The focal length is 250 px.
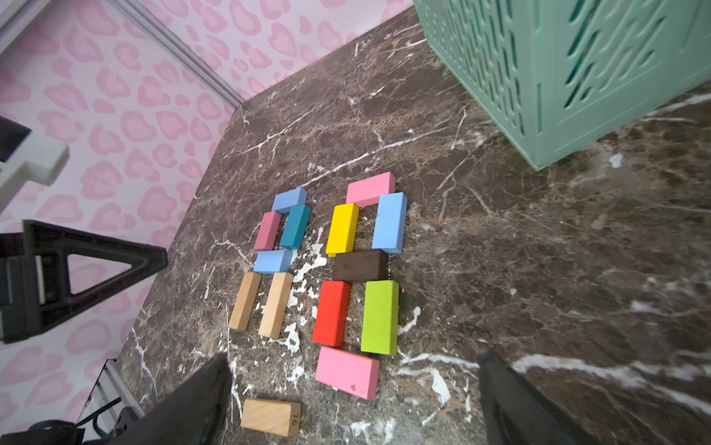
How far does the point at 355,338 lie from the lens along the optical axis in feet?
0.84

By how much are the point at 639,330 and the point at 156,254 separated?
34.1 cm

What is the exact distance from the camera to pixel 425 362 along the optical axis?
0.692ft

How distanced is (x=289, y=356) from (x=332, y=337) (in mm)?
78

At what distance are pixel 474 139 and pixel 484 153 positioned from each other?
0.02 metres

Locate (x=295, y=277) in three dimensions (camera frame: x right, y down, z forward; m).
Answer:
(-0.081, 0.070, 0.340)

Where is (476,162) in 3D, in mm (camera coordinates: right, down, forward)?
(122, -56, 256)

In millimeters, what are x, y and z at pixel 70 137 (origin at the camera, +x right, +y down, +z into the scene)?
(-619, -172, 541)

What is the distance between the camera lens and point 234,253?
0.45 m

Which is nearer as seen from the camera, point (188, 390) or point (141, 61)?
point (188, 390)

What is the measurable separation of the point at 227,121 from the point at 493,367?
0.93 metres

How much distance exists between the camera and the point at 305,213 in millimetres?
367

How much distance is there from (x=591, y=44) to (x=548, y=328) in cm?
16.4

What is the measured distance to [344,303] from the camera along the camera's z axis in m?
0.27

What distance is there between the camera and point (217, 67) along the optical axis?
728mm

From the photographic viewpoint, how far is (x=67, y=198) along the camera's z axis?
0.54 meters

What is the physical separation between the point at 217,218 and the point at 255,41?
422 millimetres

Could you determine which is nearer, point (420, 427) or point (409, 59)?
point (420, 427)

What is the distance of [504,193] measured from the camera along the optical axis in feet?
0.75

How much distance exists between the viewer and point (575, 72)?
152 millimetres

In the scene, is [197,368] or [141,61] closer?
[197,368]

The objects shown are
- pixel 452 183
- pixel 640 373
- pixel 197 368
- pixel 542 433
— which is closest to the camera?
pixel 542 433

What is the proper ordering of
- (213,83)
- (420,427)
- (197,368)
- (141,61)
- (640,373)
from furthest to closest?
(213,83)
(141,61)
(197,368)
(420,427)
(640,373)
